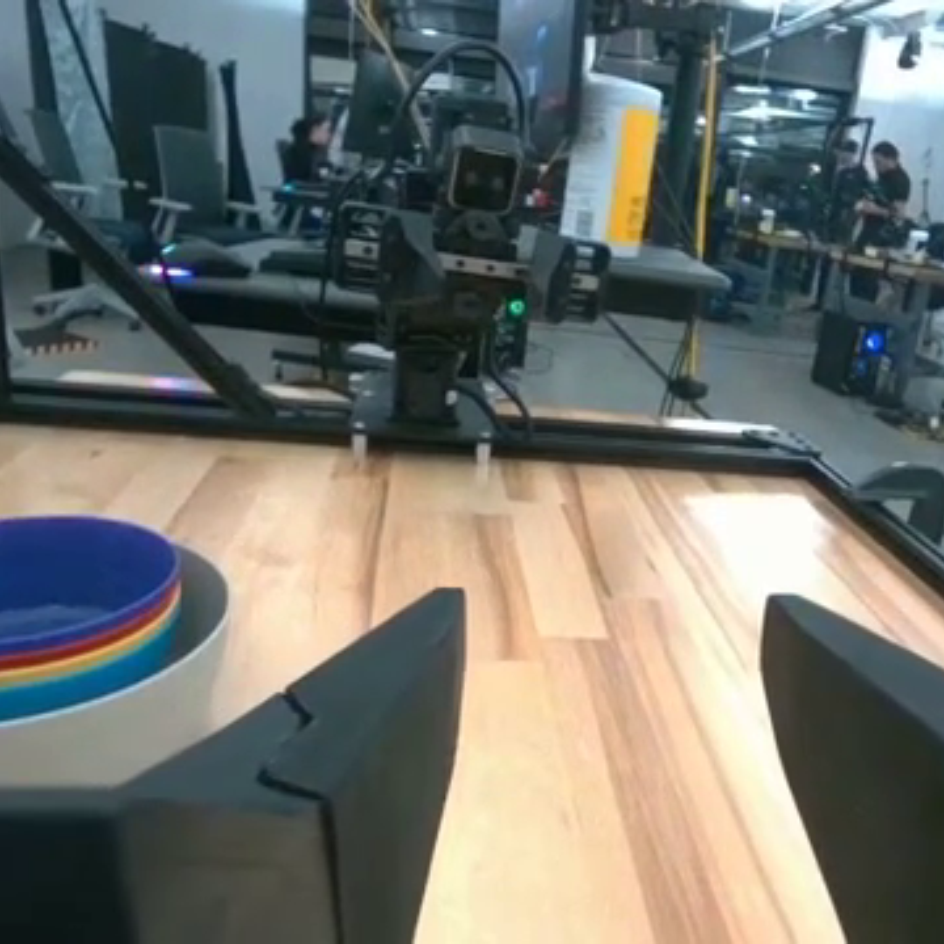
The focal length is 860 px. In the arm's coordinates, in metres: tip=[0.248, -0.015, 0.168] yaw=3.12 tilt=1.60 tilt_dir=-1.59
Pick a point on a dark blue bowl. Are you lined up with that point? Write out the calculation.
Dark blue bowl: at (3, 583)
Spot straight below the gripper: below the picture
Gap right in the picture ≈ -0.236 m
Gap up in the picture ≈ 0.239 m
Picture right, in the arm's axes = (cos(yaw), sin(yaw)) = (cos(3.12), sin(3.12)) = (-1.000, 0.022)
Picture up, in the arm's axes = (-sin(yaw), cos(yaw)) = (-0.022, -1.000)
Move = gap right × picture right + gap up × picture up = -0.236 × (-1.000, 0.022) + 0.239 × (-0.022, -1.000) = (0.231, -0.244) m
Target = tip + move = (0.248, -0.015) + (0.231, -0.244) = (0.479, -0.259) m
Distance to move = √(0.231² + (-0.244)²) = 0.336 m
Lined up (within 0.02 m)? 0.336 ≥ 0.02, so no
